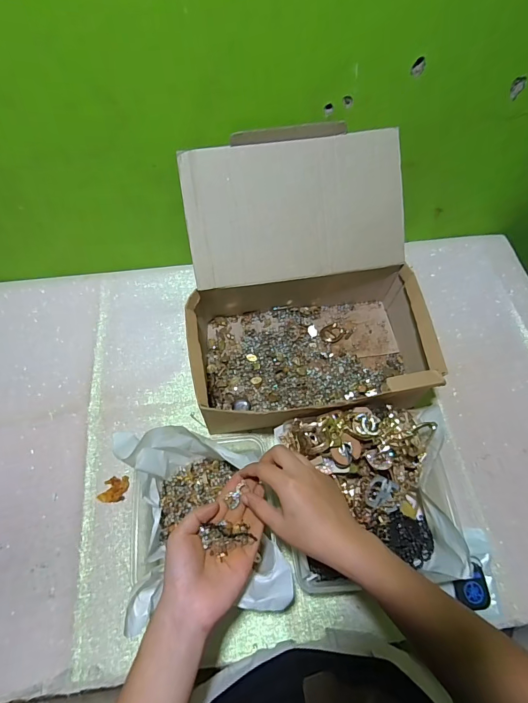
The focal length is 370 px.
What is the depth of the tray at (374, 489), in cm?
47.0
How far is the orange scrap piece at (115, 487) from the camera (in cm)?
51.8
